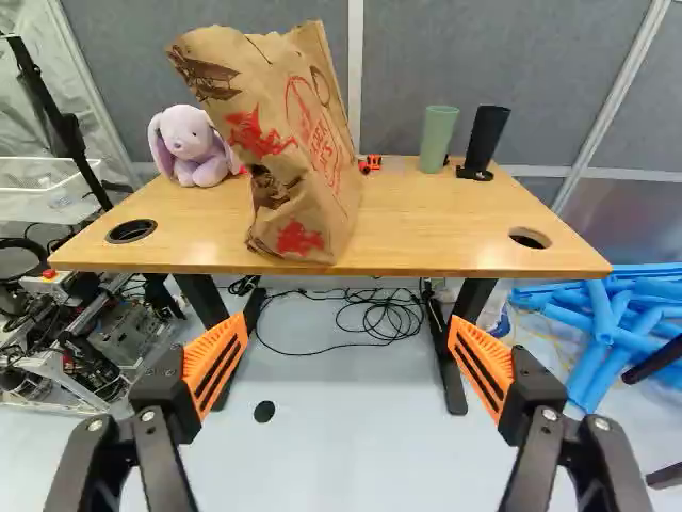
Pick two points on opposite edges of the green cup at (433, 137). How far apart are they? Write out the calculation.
Physical size ≈ 8.1 cm
Endpoints: (422, 136), (450, 141)
Size in the image = √((450 - 422)² + (141 - 136)²) = 28 px
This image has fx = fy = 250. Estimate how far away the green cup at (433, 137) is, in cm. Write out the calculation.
Depth = focal length × physical size / size in the image = 250 × 8.1 / 28 = 72.3 cm
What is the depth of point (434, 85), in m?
0.813
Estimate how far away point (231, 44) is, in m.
0.264
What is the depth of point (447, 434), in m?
0.877
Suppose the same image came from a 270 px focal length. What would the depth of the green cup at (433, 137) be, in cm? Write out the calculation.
Depth = focal length × physical size / size in the image = 270 × 8.1 / 28 = 78.1 cm
